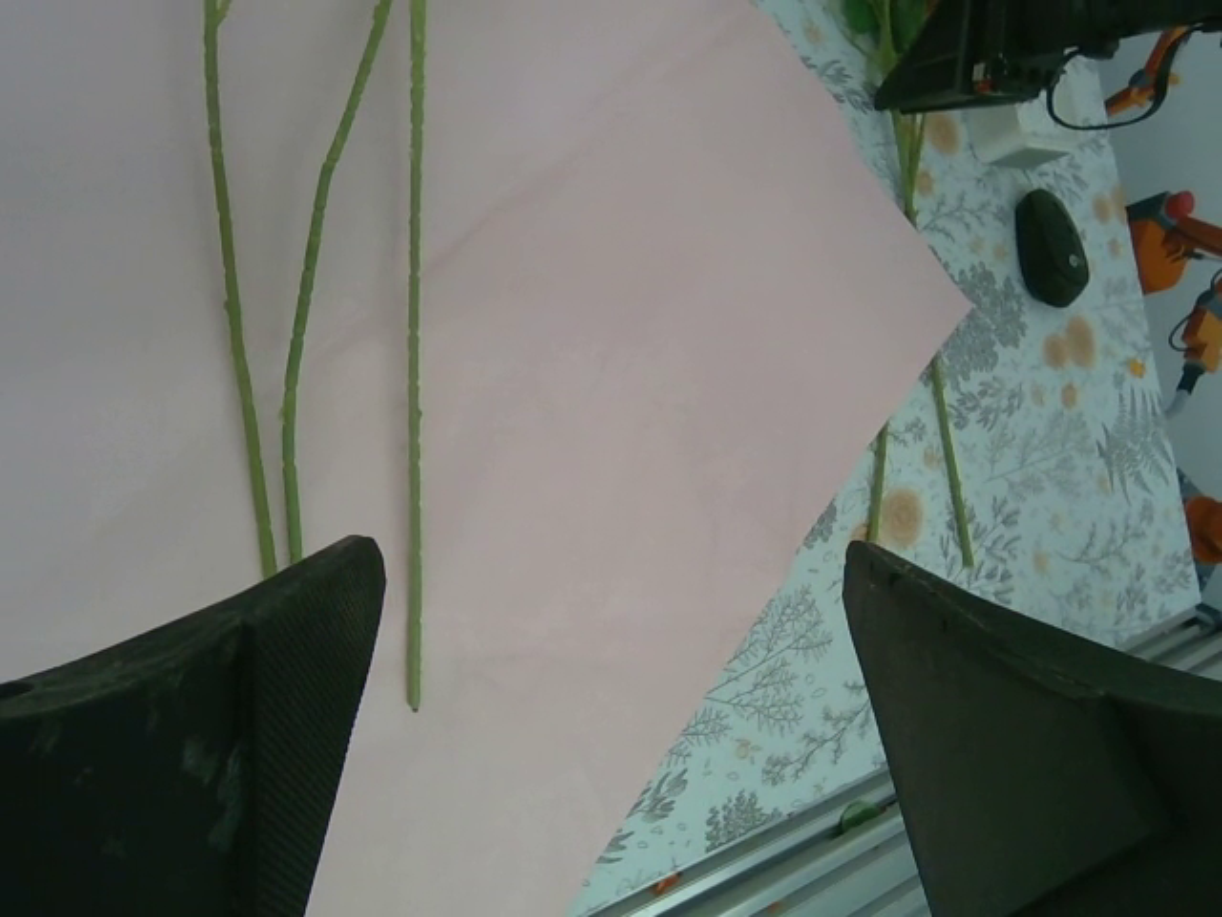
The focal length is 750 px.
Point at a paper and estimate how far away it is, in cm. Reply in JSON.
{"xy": [684, 306], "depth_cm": 42.7}
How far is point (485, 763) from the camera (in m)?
0.345
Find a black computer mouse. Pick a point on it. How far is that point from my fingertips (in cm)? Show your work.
Where the fingertips would meet: pixel (609, 554), depth ≈ 14.9 cm
Black computer mouse: pixel (1054, 262), depth ≈ 57.9 cm
Ahead = object depth − fingertip depth = 57.9 − 14.9 = 43.0 cm
Right of the fingertips ≈ 35.1 cm
Down from the fingertips ≈ -17.3 cm
Straight-line distance = √(ahead² + right² + down²) = √(43.0² + 35.1² + (-17.3)²) = 58.1 cm
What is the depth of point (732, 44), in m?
0.468
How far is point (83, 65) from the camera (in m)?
0.296
